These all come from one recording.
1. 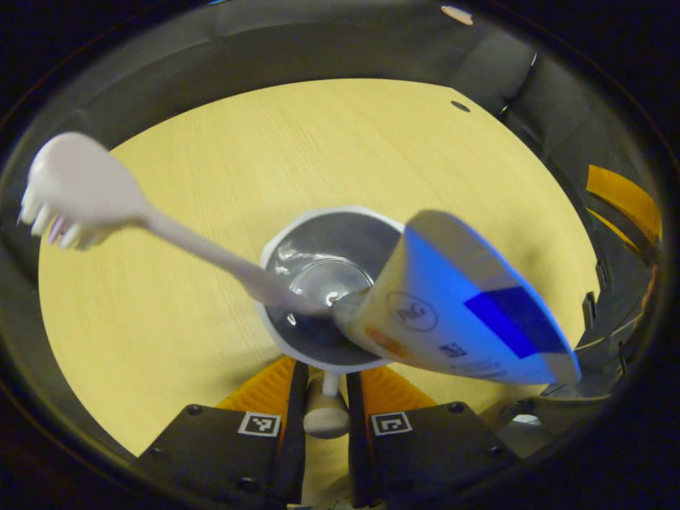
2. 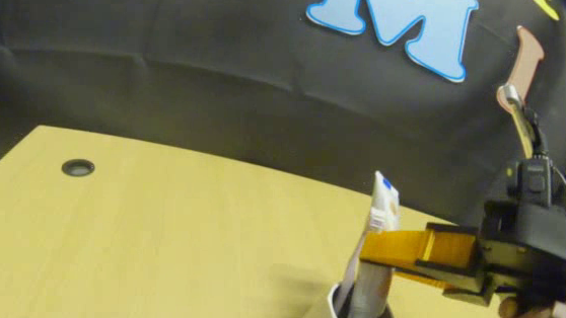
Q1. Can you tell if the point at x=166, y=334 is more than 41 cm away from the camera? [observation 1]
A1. no

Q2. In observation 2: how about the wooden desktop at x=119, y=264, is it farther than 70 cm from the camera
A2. no

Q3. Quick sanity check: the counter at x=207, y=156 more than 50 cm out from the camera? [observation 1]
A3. no

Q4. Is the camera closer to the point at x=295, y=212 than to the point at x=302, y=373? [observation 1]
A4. no

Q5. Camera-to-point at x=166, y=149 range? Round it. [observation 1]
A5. about 24 cm

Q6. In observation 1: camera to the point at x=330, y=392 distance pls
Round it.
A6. about 8 cm

